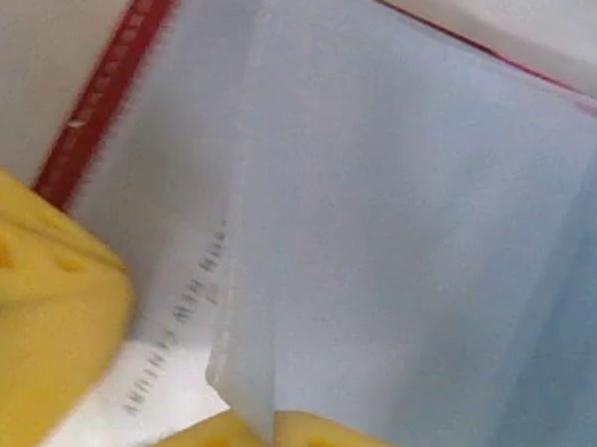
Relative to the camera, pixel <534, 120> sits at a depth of 11.6 centimeters.
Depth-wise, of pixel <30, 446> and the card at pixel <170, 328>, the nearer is pixel <30, 446>.
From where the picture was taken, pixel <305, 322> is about 12.0 centimeters away.
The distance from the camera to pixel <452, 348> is 11.5 centimeters.
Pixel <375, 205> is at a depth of 11.9 centimeters.
